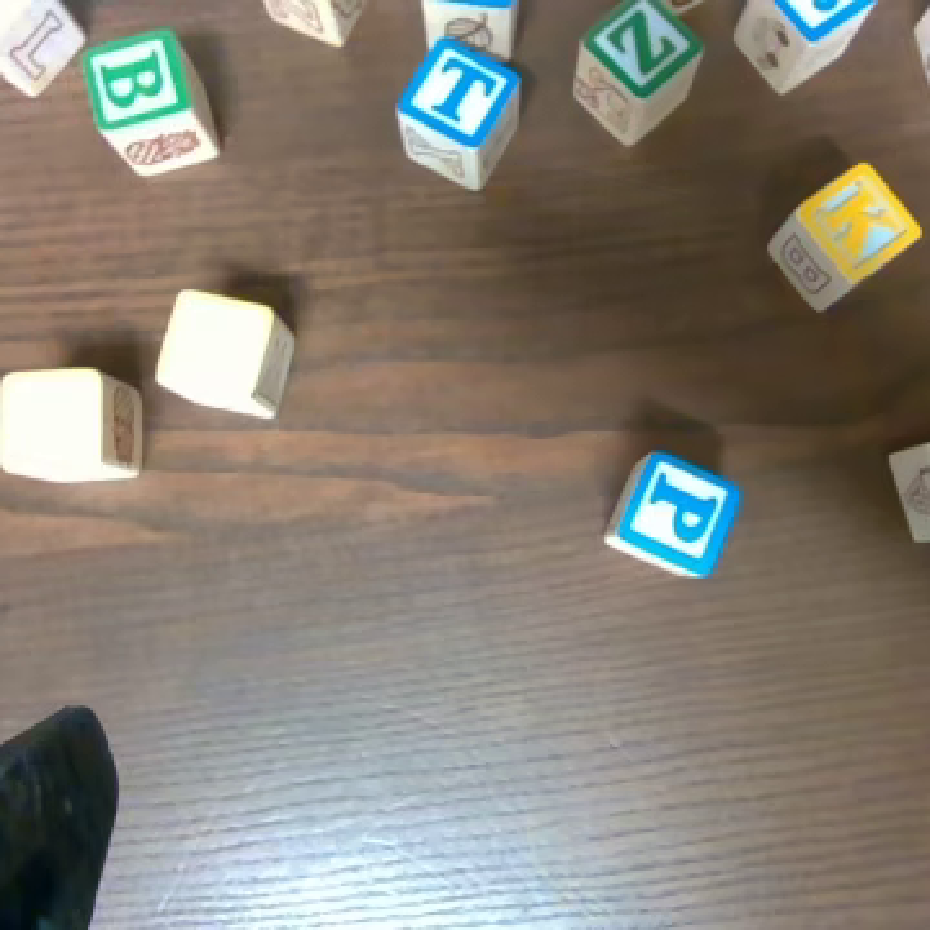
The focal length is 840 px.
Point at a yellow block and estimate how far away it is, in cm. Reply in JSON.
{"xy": [856, 220], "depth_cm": 26.4}
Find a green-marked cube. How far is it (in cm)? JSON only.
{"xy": [639, 50], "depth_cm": 27.0}
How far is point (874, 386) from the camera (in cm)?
28.8
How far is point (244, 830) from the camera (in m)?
0.262
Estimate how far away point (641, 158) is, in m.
0.297
